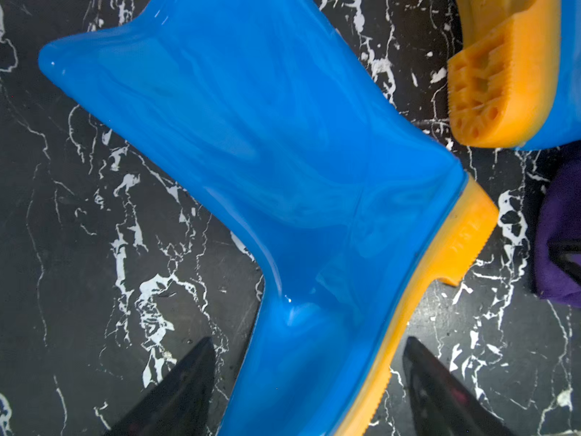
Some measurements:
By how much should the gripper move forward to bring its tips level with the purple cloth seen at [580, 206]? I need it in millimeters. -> Around 107 mm
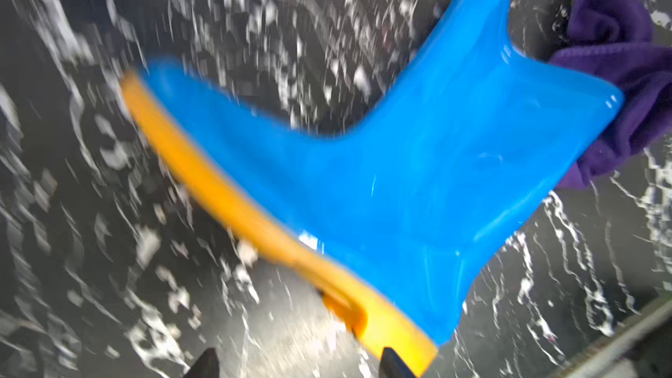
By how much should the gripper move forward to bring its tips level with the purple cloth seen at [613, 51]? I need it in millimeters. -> Around 179 mm
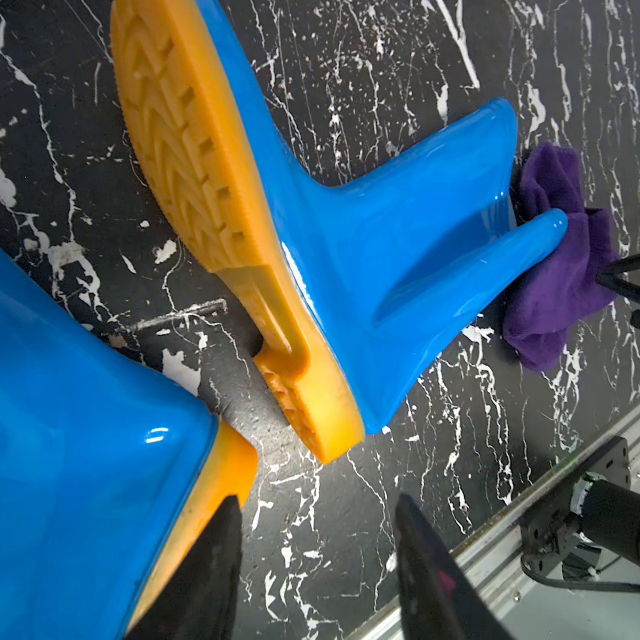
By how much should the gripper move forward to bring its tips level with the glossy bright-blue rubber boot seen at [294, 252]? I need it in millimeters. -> Around 93 mm
